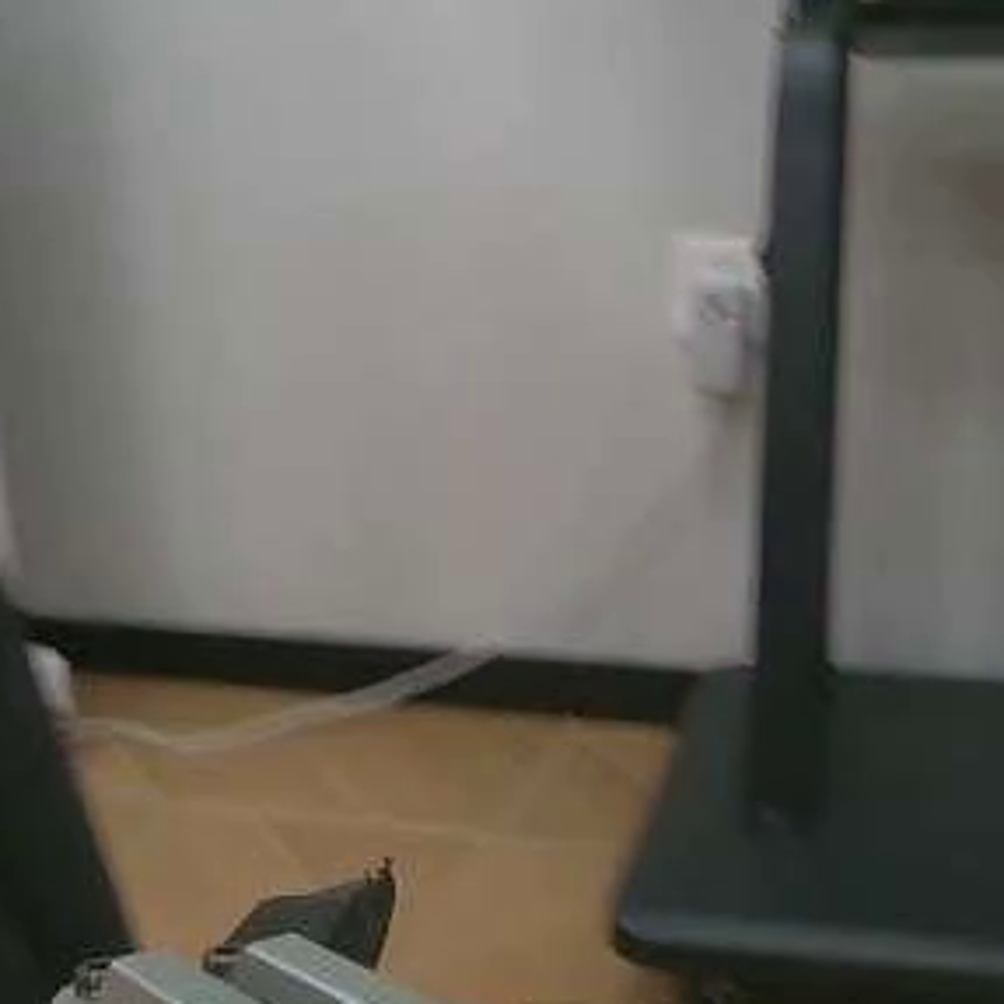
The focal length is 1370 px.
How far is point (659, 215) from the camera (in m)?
1.13
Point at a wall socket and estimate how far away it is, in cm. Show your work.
Position in the image: (715, 264)
Edges: (718, 236), (718, 393)
Apparent size = 393 − 236 = 157 px
Physical size ≈ 12.9 cm
Depth = focal length × physical size / apparent size = 1370 × 12.9 / 157 = 112.6 cm
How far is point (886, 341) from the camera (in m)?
1.12
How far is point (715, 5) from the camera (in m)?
1.07
